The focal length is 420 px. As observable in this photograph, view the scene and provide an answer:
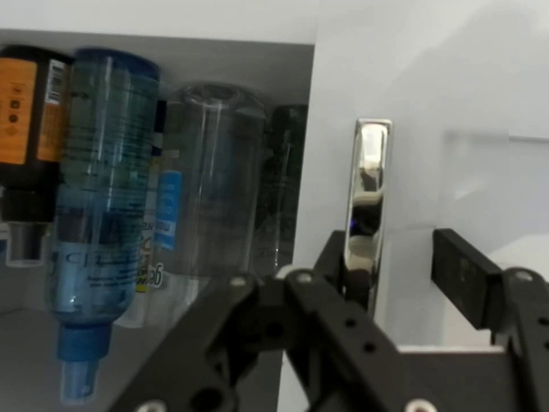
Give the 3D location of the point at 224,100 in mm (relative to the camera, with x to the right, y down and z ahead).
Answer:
(-33, -70, 283)

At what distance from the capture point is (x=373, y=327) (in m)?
0.093

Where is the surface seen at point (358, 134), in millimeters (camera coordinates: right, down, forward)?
(29, -25, 142)

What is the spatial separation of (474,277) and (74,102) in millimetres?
227

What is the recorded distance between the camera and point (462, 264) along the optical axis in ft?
0.431

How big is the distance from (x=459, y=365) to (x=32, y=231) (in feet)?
0.837

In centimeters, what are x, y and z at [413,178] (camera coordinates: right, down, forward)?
(5.6, -1.1, 16.5)

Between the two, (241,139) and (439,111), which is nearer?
(439,111)

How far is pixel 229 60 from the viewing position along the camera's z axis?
230mm

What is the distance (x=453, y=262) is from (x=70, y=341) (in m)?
0.214

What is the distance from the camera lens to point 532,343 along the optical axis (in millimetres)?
84

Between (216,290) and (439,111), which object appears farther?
(439,111)

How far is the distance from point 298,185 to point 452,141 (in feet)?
0.493

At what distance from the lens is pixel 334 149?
170mm

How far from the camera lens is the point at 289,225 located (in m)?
0.305

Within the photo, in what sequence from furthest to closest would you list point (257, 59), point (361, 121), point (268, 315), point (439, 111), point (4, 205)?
1. point (4, 205)
2. point (257, 59)
3. point (439, 111)
4. point (361, 121)
5. point (268, 315)

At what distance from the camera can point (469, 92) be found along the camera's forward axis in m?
0.162

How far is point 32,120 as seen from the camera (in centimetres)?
24.6

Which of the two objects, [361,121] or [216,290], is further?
[361,121]

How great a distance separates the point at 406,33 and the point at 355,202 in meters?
0.078

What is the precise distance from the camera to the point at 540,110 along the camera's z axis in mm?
157

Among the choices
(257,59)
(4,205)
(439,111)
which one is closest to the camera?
(439,111)

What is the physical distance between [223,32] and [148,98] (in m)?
0.080
